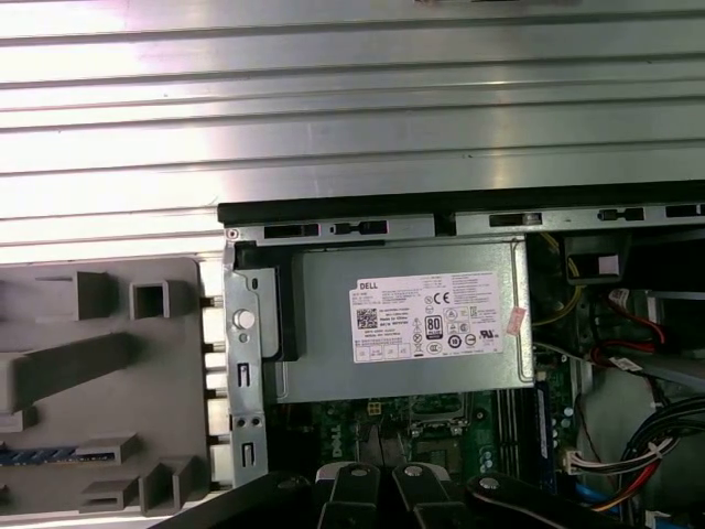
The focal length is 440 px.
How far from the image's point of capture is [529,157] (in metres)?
0.39

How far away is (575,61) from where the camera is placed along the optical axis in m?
0.39

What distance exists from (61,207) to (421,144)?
32.3 centimetres

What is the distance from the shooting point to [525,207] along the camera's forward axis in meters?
0.22

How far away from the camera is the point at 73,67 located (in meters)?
0.38

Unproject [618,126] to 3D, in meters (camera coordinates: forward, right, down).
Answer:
(0.391, 0.242, -0.131)

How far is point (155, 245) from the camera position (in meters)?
0.38

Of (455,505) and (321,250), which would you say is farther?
(321,250)

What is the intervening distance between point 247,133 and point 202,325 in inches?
6.81

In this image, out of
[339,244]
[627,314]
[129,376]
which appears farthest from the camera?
[129,376]

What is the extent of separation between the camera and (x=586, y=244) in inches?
9.02

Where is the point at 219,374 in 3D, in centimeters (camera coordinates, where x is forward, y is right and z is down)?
(37.9, -11.4, 9.0)

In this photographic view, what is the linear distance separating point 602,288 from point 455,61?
0.762 ft

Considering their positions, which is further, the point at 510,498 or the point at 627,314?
the point at 627,314

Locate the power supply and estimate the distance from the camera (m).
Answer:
(409, 364), 0.224 m

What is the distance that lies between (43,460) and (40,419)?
3.9 cm

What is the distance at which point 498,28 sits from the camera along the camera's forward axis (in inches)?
15.44

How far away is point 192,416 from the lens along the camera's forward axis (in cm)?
37.1
